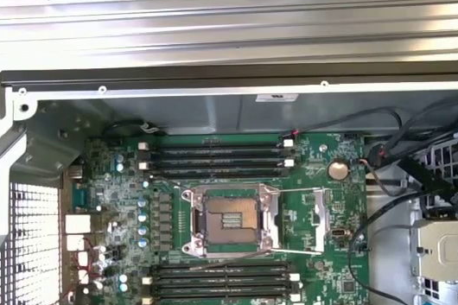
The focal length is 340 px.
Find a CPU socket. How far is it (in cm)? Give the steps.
Position in the image: (233, 225)
Edge pixels: (190, 221), (275, 221)
Apparent span = 275 - 190 = 85 px
Physical span ≈ 8.7 cm
Distance = focal length · physical span / apparent span = 340 · 8.7 / 85 = 34.8 cm
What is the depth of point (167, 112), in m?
0.283
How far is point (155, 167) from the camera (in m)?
0.355
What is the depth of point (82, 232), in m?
0.328
